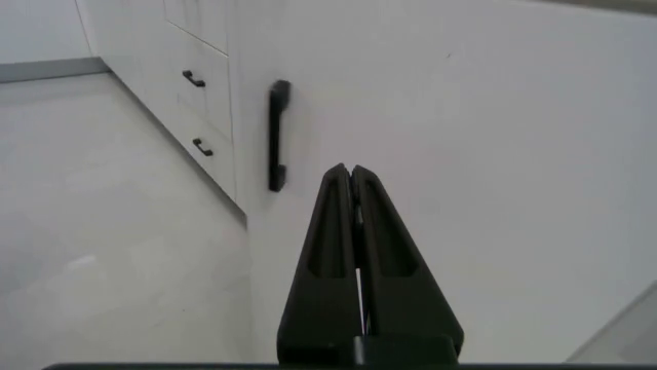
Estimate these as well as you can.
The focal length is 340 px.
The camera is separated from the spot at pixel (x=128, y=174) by 48 in.
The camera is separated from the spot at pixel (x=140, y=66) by 52 in.
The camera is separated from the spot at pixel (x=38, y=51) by 63 in.
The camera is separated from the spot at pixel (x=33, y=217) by 40 in.
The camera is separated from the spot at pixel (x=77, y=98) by 66 in.
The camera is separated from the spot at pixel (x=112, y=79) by 73 in.
